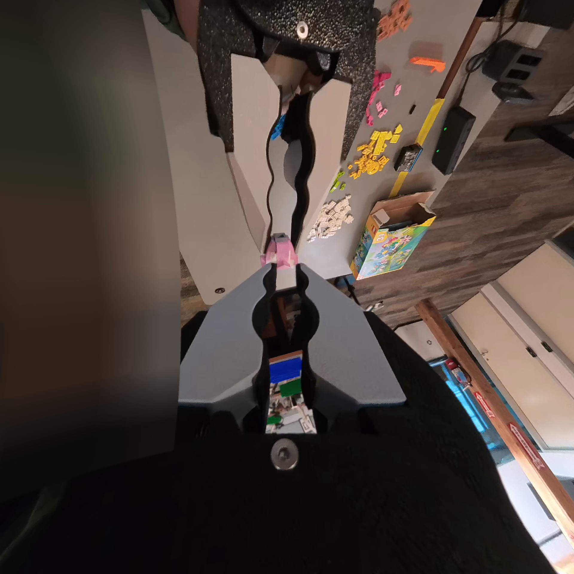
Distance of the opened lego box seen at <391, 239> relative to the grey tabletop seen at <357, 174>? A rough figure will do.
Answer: 25 cm
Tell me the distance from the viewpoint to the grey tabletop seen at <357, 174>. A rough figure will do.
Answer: 57 cm
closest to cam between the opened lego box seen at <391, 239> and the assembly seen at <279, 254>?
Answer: The assembly
